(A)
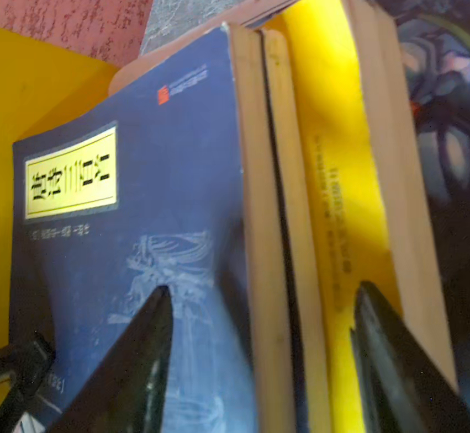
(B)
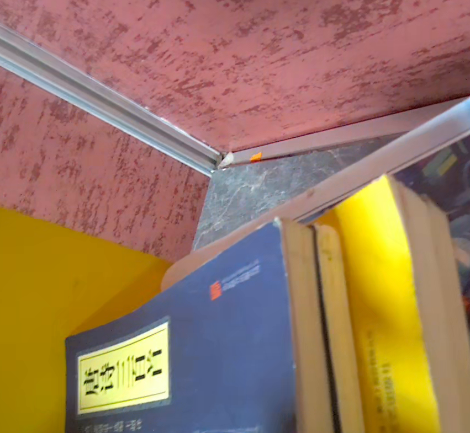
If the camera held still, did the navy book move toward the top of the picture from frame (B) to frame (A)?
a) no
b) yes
b
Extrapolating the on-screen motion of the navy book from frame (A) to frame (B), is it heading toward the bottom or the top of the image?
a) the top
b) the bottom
b
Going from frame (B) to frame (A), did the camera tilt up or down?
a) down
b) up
a
